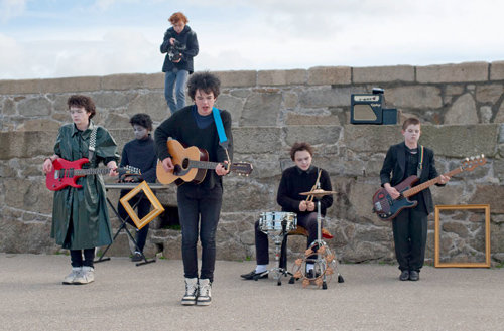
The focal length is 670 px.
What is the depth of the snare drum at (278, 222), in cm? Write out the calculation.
Edge pixels: (258, 223), (297, 221)
Physical size ~ 32.9 cm
Apparent size = sqrt((297 - 258)**2 + (223 - 221)**2) = 39 px
Distance = focal length * physical size / apparent size = 670 * 32.9 / 39 = 565.2 cm
